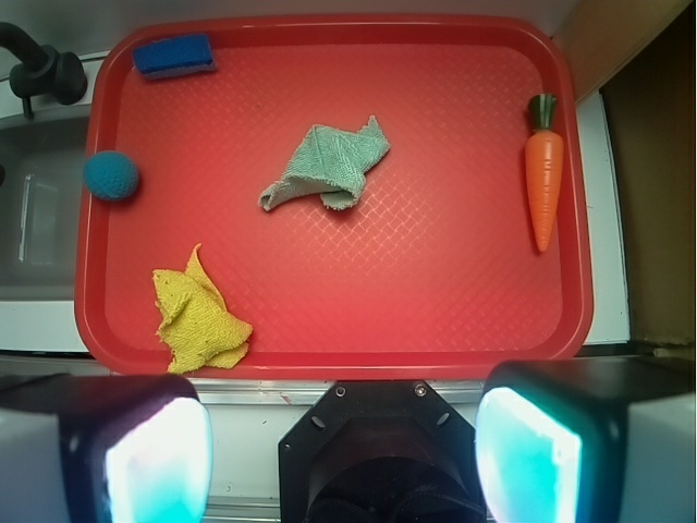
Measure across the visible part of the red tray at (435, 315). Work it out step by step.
Physical size ≈ 41.7 cm
Edge pixels: (83, 199), (583, 195)
Size in pixels = √((583 − 83)² + (199 − 195)²) = 500 px
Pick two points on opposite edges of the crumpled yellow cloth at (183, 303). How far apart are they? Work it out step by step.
Physical size ≈ 8.4 cm
Edge pixels: (163, 269), (220, 367)
Size in pixels = √((220 − 163)² + (367 − 269)²) = 113 px
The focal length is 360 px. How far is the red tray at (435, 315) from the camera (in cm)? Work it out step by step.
Depth = focal length × physical size / size in pixels = 360 × 41.7 / 500 = 30.0 cm
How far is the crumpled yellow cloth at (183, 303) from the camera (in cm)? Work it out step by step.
Depth = focal length × physical size / size in pixels = 360 × 8.4 / 113 = 26.8 cm
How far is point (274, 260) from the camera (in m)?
0.297
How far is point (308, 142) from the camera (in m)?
0.297
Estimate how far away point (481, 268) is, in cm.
29.1
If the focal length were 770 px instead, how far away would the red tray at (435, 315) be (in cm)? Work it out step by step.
Depth = focal length × physical size / size in pixels = 770 × 41.7 / 500 = 64.2 cm
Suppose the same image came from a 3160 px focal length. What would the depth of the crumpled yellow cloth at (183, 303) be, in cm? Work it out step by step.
Depth = focal length × physical size / size in pixels = 3160 × 8.4 / 113 = 234.9 cm
